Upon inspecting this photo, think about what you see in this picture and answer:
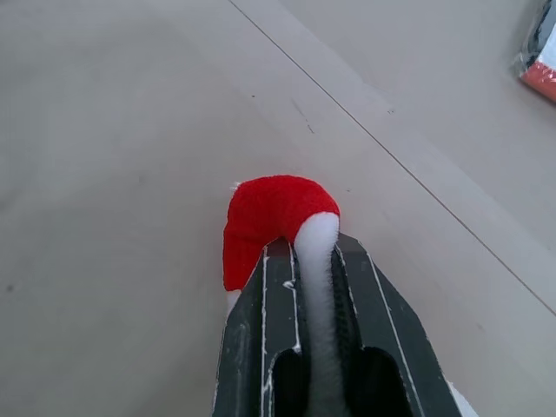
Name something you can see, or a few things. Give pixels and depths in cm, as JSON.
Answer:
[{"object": "rocket plush toy", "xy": [271, 221], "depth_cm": 9.2}]

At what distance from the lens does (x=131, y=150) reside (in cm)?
12.2

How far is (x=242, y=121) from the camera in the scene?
135 millimetres

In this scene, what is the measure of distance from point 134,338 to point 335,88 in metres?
0.123

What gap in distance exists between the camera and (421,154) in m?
0.137

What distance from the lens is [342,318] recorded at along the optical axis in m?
0.066

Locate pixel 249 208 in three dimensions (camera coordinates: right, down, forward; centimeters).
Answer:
(-0.7, 0.0, 9.8)

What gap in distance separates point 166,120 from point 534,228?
14.6 centimetres

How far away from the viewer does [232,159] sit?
0.127 metres

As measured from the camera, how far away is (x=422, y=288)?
109mm

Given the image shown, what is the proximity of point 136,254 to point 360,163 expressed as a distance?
86 mm

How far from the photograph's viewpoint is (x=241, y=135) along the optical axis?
0.433 ft

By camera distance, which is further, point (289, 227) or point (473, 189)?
point (473, 189)

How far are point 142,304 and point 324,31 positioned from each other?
0.472ft

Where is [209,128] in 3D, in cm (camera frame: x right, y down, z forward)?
(-2.5, -3.1, 13.2)

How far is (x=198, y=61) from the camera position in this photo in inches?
5.72

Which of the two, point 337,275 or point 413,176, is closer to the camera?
point 337,275

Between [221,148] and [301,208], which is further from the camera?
[221,148]
